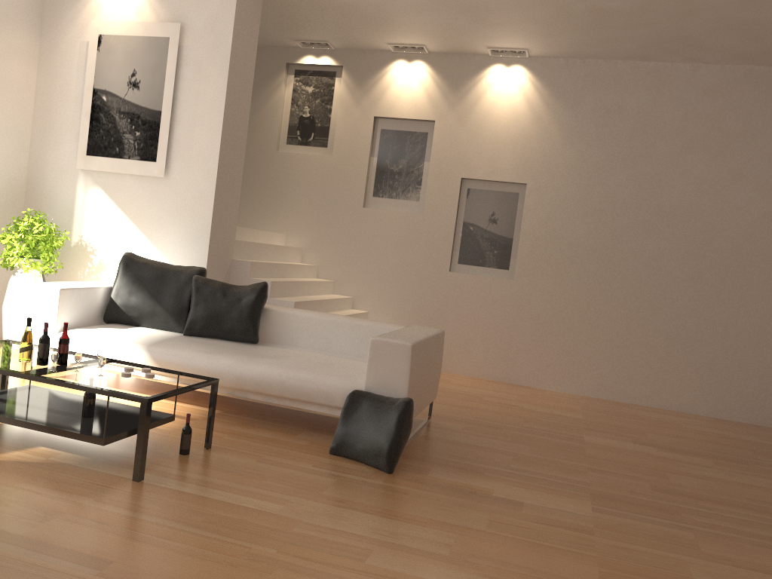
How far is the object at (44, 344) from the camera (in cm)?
380.1
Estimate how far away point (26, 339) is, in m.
3.79
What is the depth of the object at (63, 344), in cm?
387.7
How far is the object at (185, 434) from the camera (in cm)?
386.8
